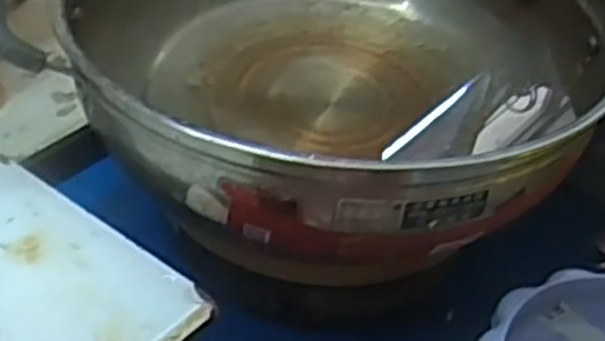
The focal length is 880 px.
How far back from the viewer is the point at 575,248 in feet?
2.282

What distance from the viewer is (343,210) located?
0.426 m

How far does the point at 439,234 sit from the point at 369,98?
0.161 metres

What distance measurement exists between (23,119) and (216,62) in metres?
0.178

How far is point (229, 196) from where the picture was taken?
435mm

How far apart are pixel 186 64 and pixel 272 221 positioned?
18.2 centimetres

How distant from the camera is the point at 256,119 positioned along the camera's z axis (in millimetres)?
568

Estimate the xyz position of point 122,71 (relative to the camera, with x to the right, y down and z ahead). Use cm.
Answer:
(-11.6, -6.3, 56.4)

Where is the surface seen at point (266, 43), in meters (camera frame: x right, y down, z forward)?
(-0.025, -0.088, 0.617)

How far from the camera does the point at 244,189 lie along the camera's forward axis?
1.402ft

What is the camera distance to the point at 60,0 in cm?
49.2

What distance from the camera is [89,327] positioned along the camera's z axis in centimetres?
40.2

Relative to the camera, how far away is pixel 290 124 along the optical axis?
0.568 metres

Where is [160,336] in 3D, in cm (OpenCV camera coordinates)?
(-6.6, 7.7, 40.1)

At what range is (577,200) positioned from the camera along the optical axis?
682 mm
